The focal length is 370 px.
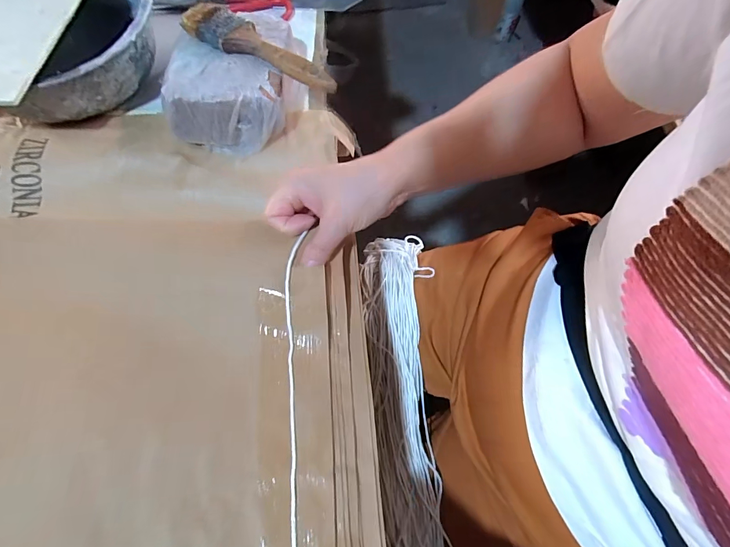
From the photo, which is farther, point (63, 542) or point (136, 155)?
point (136, 155)

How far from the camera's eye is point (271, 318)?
1.000 feet

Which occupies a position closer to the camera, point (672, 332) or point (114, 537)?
point (672, 332)

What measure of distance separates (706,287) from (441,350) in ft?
0.929

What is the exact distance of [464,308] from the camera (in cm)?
40.3

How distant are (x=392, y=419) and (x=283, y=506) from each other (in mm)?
194

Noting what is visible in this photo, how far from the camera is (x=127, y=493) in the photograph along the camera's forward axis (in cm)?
24.6

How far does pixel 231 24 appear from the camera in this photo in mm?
376

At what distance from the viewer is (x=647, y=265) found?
0.178 m

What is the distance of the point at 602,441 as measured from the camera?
0.244 meters

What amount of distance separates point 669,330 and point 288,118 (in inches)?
15.70

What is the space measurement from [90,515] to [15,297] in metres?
0.166

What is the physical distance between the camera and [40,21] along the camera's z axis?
1.168 ft

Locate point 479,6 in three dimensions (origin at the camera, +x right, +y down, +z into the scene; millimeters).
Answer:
(400, -937, 1300)

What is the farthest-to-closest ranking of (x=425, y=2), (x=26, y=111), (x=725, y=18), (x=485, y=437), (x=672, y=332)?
(x=425, y=2) → (x=26, y=111) → (x=485, y=437) → (x=725, y=18) → (x=672, y=332)

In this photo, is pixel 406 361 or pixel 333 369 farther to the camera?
pixel 406 361

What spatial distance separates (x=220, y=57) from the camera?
1.235ft

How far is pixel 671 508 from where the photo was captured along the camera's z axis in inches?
7.83

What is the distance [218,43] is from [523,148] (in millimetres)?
308

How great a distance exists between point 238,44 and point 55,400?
349 mm

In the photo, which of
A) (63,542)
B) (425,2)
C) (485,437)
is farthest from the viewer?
(425,2)

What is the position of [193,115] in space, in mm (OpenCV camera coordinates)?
(-167, -155, 362)

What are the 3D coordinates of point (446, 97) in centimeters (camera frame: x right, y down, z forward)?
(29.5, -63.4, 133.8)
